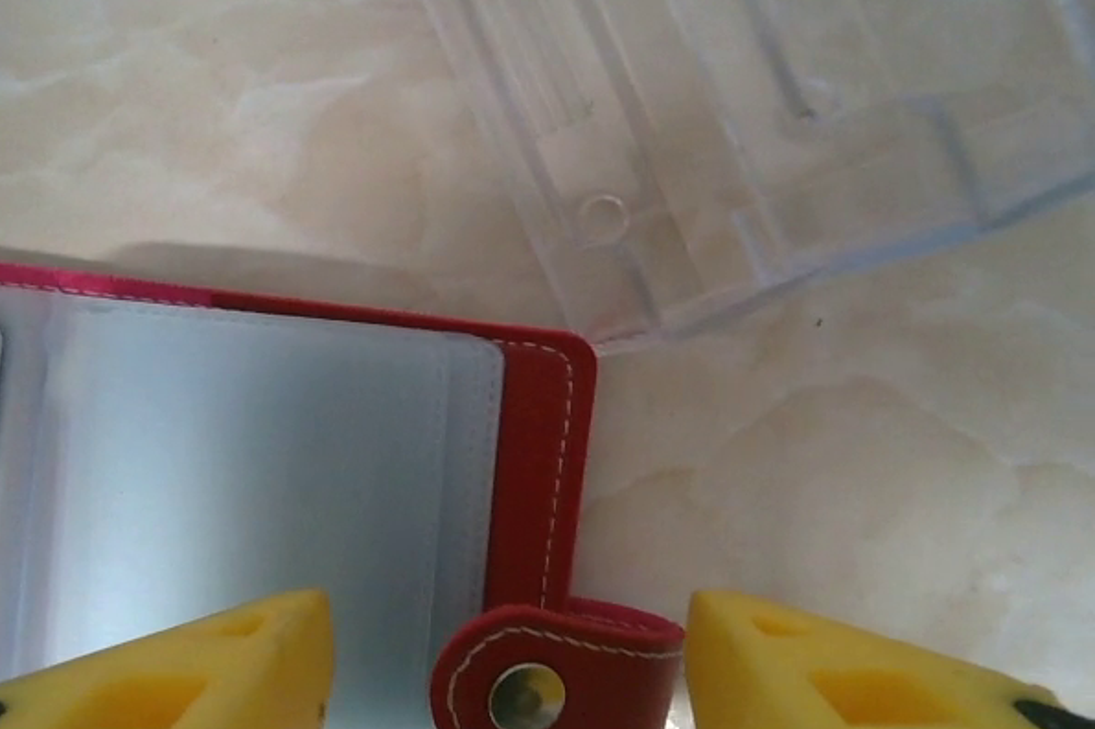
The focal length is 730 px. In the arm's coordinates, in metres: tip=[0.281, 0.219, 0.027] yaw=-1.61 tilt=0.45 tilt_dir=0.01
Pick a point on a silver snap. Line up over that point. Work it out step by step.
Silver snap: pixel (529, 694)
Where the gripper would land: (511, 625)
Error right in the image ≈ 0.002 m
Error up in the image ≈ -0.007 m
Image right, in the arm's axes = (cos(yaw), sin(yaw)) = (cos(-1.61), sin(-1.61)) = (-0.039, -0.999)
Image up, in the arm's axes = (-sin(yaw), cos(yaw)) = (0.999, -0.039)
Move = error right * image right + error up * image up = 0.002 * (-0.039, -0.999) + (-0.007) * (0.999, -0.039) = (-0.007, -0.002) m
Goal = tip + move = (0.281, 0.219) + (-0.007, -0.002) = (0.274, 0.217) m
Distance to move = sqrt((-0.007)^2 + (-0.002)^2) = 0.007 m
Lined up before moving (within 0.02 m)? 0.007 < 0.02, so yes
